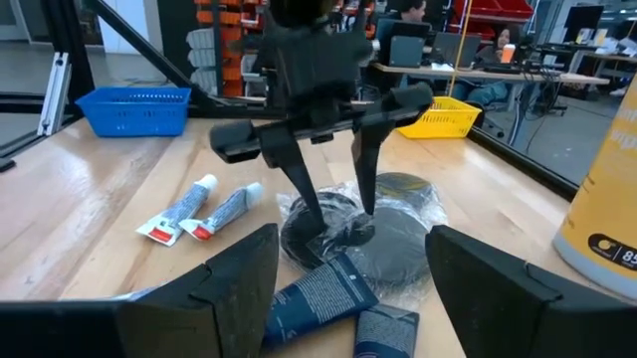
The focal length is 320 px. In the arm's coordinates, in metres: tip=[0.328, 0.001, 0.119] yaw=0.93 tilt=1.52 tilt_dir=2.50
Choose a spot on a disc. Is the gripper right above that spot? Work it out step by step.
Disc: at (343, 228)
Where the gripper would land: below the picture
Gap right in the picture ≈ 0.014 m
Gap up in the picture ≈ 0.159 m
Picture right, in the arm's axes = (cos(yaw), sin(yaw)) = (cos(0.93), sin(0.93)) = (0.598, 0.802)
Picture up, in the arm's axes = (-sin(yaw), cos(yaw)) = (-0.802, 0.598)
Move = gap right × picture right + gap up × picture up = 0.014 × (0.598, 0.802) + 0.159 × (-0.802, 0.598) = (-0.119, 0.106) m
Target = tip + move = (0.328, 0.001) + (-0.119, 0.106) = (0.209, 0.107) m
Distance to move = √((-0.119)² + 0.106²) = 0.159 m
Lined up (within 0.02 m)? 0.159 ≥ 0.02, so no
